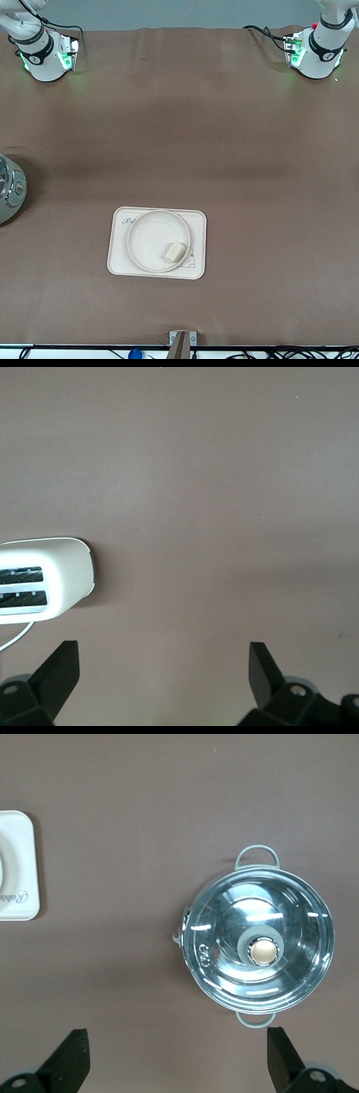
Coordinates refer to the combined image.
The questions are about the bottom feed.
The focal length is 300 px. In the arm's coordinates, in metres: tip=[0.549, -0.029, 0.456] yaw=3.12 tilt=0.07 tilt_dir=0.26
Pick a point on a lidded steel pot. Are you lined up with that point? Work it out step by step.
Lidded steel pot: pixel (259, 949)
Where the gripper would land: (204, 926)
Offset right in the image ≈ 0.082 m
Offset up in the image ≈ -0.016 m
Image right, in the arm's axes = (cos(yaw), sin(yaw)) = (cos(3.12), sin(3.12)) = (-1.000, 0.022)
Image up, in the arm's axes = (-sin(yaw), cos(yaw)) = (-0.022, -1.000)
Move = offset right * image right + offset up * image up = 0.082 * (-1.000, 0.022) + (-0.016) * (-0.022, -1.000) = (-0.082, 0.018) m
Target = tip + move = (0.549, -0.029) + (-0.082, 0.018) = (0.467, -0.011) m
Length of the move = sqrt((-0.082)^2 + 0.018^2) = 0.084 m
Lined up (within 0.02 m)? 0.084 >= 0.02, so no
